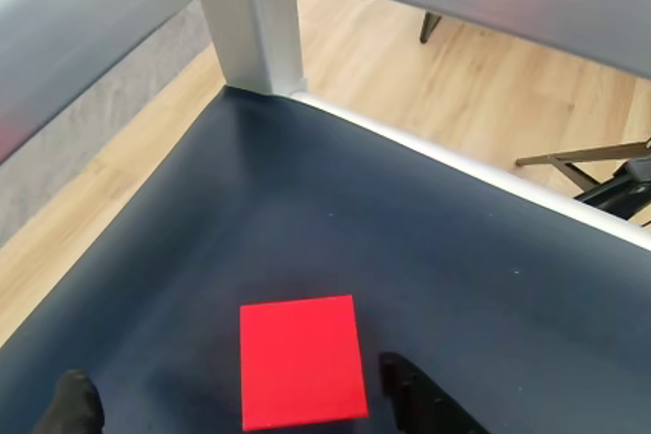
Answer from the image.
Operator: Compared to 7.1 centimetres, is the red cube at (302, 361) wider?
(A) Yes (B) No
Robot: B
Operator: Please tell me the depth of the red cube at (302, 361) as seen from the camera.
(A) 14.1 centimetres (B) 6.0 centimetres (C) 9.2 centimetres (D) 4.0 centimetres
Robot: C
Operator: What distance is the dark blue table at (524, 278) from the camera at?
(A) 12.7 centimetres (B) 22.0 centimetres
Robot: A
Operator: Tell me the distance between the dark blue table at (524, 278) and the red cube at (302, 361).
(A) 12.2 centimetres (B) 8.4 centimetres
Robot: B
